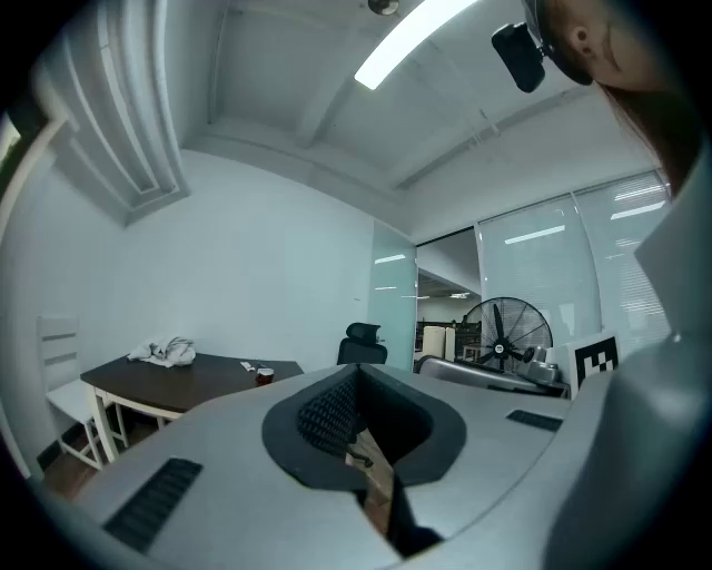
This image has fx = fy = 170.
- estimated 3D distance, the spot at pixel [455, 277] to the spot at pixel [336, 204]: 315 cm.
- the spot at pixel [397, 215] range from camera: 296 cm.
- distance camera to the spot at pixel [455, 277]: 364 cm.
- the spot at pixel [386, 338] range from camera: 212 cm.
